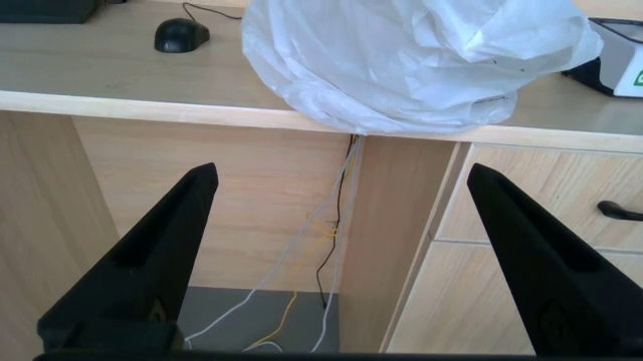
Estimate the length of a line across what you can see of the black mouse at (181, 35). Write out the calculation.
True size ≈ 7.2 cm
Endpoints: (155, 35), (209, 35)
Size in pixels = 209 - 155 = 54 px
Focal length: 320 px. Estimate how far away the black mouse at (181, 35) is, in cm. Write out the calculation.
Distance = focal length × true size / size in pixels = 320 × 7.2 / 54 = 42.7 cm
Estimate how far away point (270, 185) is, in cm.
89.9
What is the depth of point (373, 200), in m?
0.673
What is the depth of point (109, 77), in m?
0.302
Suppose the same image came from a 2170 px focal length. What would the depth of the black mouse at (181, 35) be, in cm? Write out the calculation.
Distance = focal length × true size / size in pixels = 2170 × 7.2 / 54 = 289.3 cm
